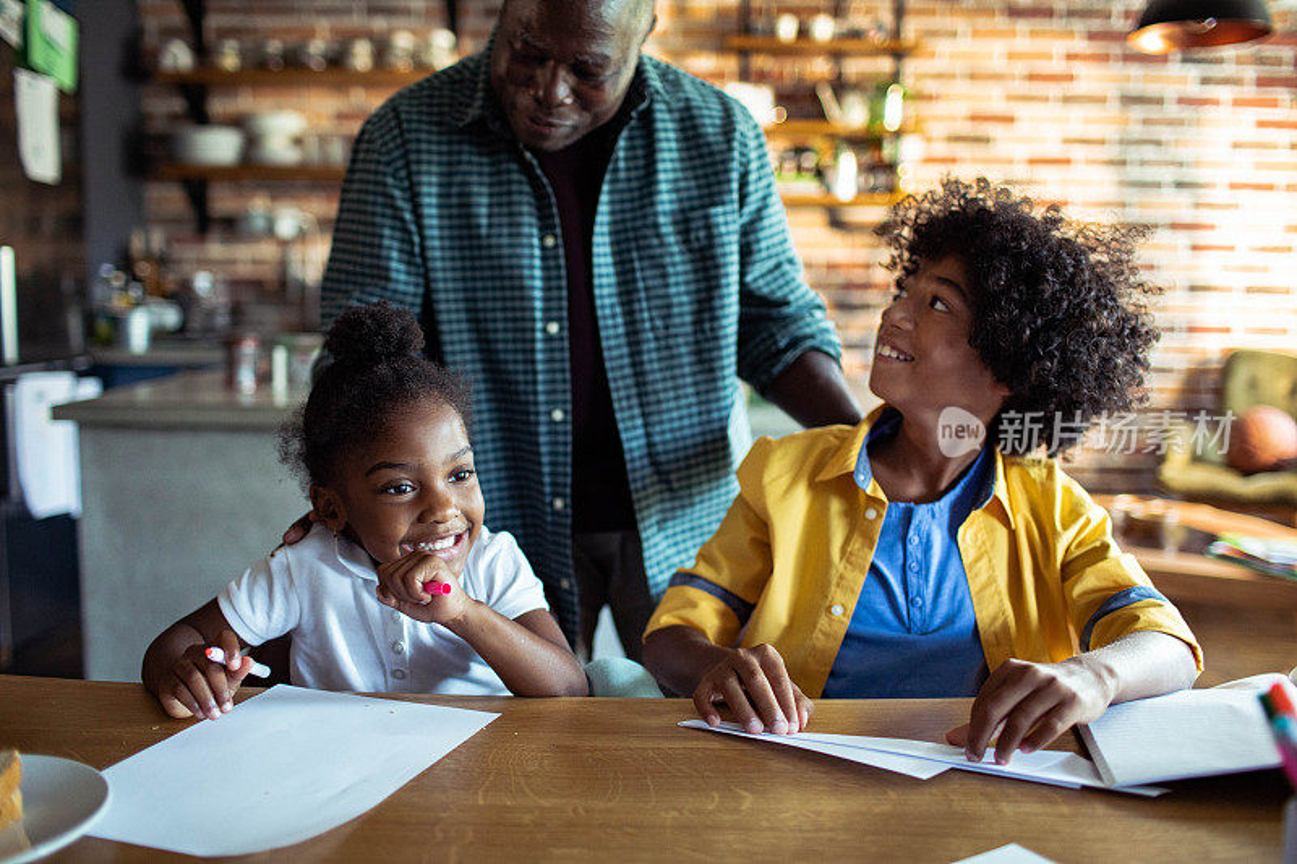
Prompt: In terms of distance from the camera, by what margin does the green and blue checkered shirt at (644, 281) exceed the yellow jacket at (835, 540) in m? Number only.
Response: 0.23

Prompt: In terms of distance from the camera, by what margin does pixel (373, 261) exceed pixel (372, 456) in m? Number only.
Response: 0.30

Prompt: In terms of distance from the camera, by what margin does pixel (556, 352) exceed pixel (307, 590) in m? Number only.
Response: 0.27

